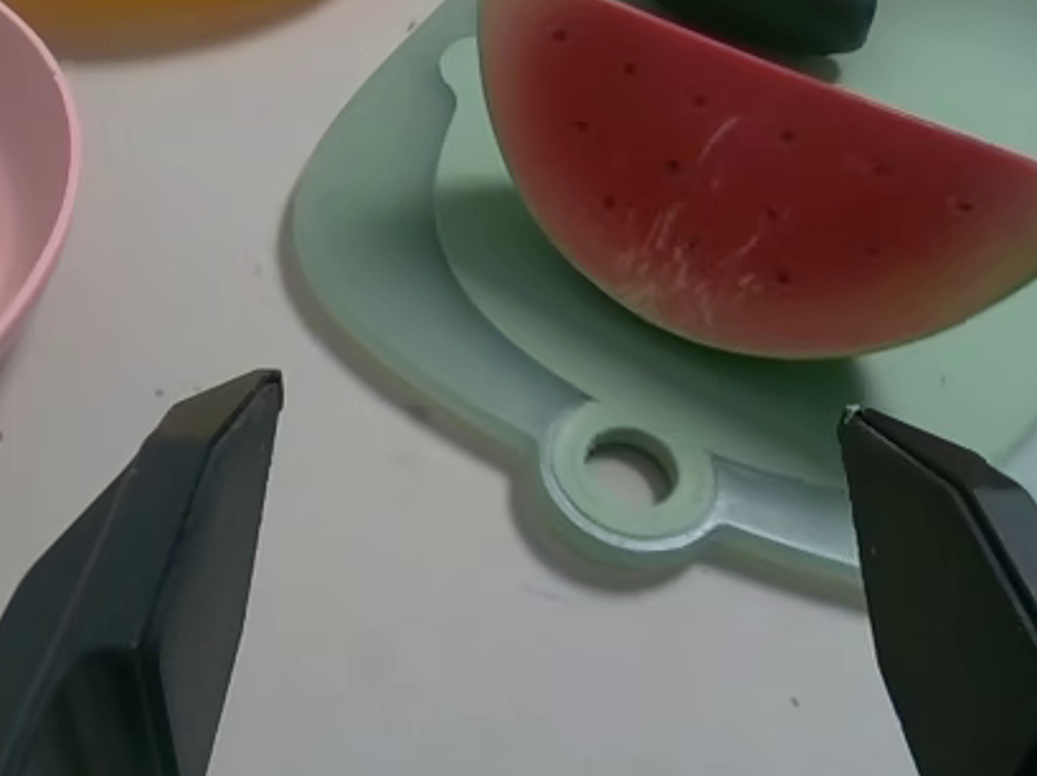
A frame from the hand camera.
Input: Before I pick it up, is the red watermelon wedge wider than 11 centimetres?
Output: no
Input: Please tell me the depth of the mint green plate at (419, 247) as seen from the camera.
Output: approximately 24.3 centimetres
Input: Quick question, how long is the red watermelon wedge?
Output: approximately 11.4 centimetres
